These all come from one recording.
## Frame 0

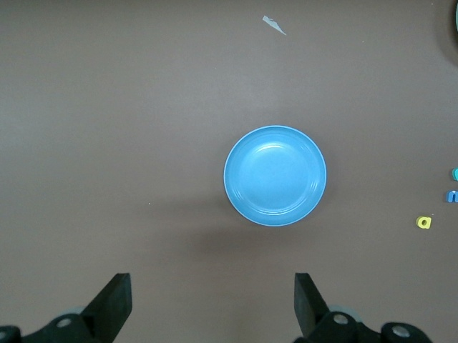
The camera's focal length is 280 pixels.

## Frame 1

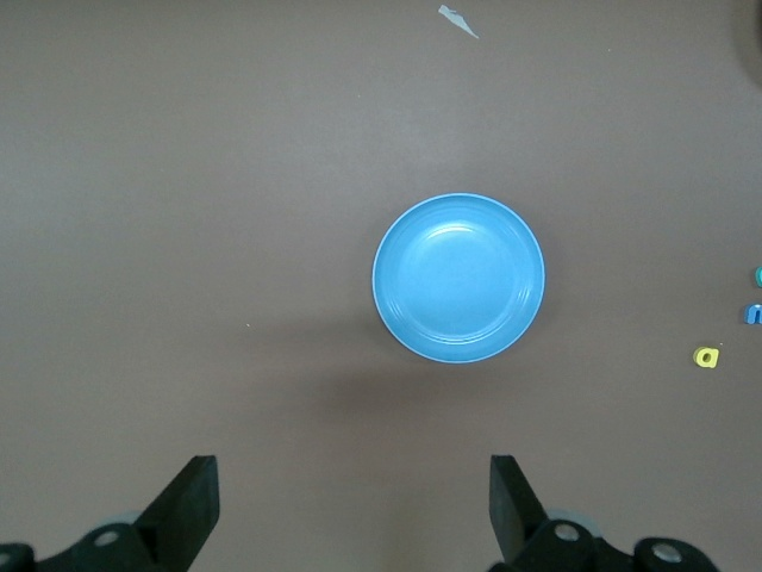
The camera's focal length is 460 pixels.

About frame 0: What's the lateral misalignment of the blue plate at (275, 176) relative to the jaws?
Right by 9.7 cm.
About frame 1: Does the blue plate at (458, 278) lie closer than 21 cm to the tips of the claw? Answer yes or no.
No.
